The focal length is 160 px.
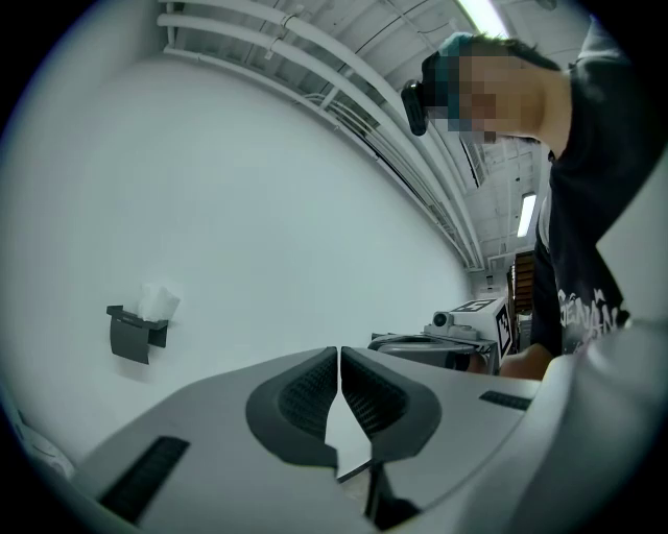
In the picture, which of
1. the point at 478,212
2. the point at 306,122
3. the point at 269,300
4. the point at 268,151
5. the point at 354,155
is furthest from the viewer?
the point at 478,212

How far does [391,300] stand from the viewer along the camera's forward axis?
1.10 metres

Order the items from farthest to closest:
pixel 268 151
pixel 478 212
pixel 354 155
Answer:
pixel 478 212 > pixel 354 155 > pixel 268 151

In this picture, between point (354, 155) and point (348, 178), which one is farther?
point (354, 155)

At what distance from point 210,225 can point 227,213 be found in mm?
83

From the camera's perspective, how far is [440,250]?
6.886ft

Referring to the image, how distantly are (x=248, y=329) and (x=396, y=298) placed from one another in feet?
3.25

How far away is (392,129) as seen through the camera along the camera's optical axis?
37.81 inches

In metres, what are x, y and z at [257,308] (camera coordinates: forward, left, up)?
(0.550, 0.300, -0.153)

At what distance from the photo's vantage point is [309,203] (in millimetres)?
792

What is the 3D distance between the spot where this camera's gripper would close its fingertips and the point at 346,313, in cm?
73.4

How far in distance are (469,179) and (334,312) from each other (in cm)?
201.3

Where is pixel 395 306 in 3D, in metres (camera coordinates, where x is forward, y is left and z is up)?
(1.116, -0.434, -0.285)

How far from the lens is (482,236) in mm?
2415

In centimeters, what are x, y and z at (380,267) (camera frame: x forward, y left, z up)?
(107.6, -30.5, 0.3)

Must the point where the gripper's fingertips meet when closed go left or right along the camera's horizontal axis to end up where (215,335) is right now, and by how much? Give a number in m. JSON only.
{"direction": "left", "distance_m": 0.424}

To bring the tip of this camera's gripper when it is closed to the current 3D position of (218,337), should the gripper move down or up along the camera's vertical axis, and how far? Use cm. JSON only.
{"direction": "down", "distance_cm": 18.7}

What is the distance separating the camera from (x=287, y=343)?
1.950ft

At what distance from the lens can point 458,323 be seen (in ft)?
0.55

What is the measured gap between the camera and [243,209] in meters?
0.57

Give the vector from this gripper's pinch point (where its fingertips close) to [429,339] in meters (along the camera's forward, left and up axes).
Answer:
(0.072, -0.115, -0.042)

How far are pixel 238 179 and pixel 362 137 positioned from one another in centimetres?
116.9

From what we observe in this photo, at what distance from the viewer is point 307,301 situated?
0.69m

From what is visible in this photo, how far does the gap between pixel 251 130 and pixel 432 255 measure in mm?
2143

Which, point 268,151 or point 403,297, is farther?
point 403,297

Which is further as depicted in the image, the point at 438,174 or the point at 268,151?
the point at 438,174

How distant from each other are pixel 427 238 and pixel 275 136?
1883 mm
